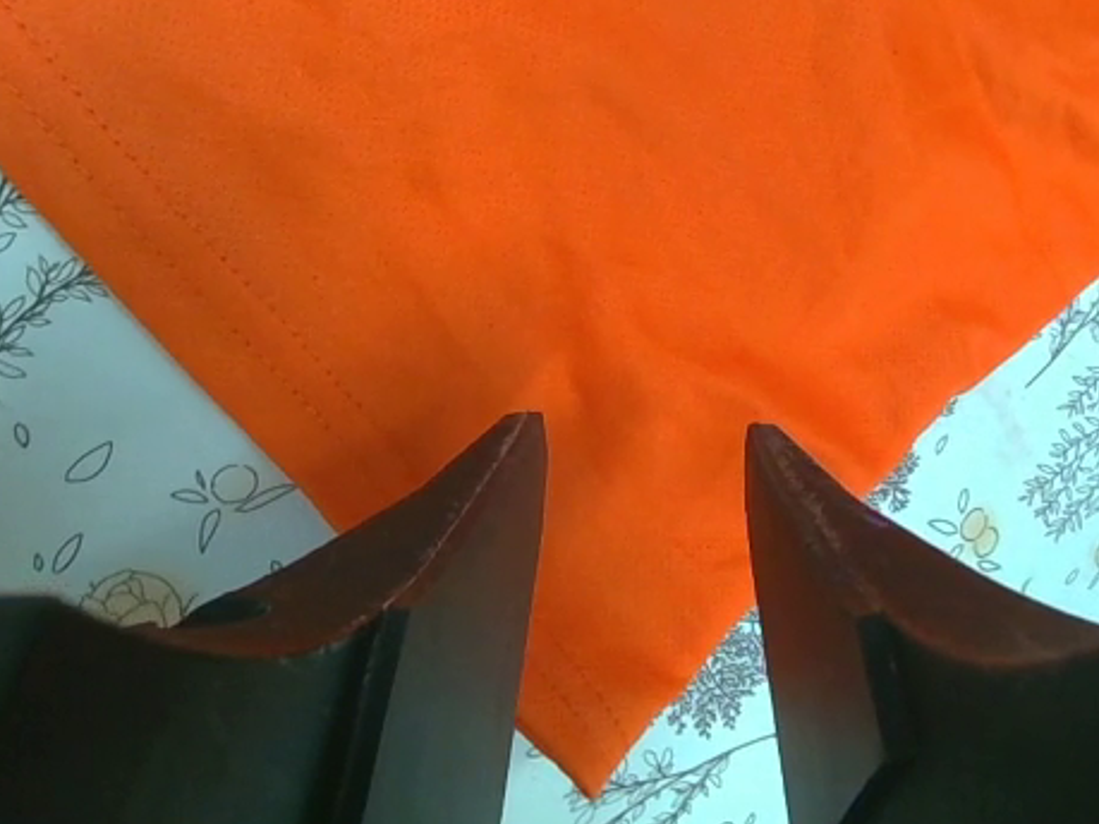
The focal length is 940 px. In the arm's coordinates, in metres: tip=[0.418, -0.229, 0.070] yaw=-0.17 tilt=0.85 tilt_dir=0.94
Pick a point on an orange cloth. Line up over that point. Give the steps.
Orange cloth: pixel (659, 97)
Where the gripper would land: (542, 388)
Offset right in the picture ≈ 0.026 m
Offset up in the picture ≈ 0.058 m
Picture right, in the arm's axes = (cos(yaw), sin(yaw)) = (cos(-0.17), sin(-0.17)) = (0.986, -0.169)
Picture up, in the arm's axes = (-sin(yaw), cos(yaw)) = (0.169, 0.986)
Move = offset right × picture right + offset up × picture up = 0.026 × (0.986, -0.169) + 0.058 × (0.169, 0.986) = (0.035, 0.053) m
Goal = tip + move = (0.418, -0.229) + (0.035, 0.053) = (0.453, -0.176) m
Distance to move = √(0.035² + 0.053²) = 0.064 m
Lined up before the move (within 0.02 m)? 0.064 ≥ 0.02, so no
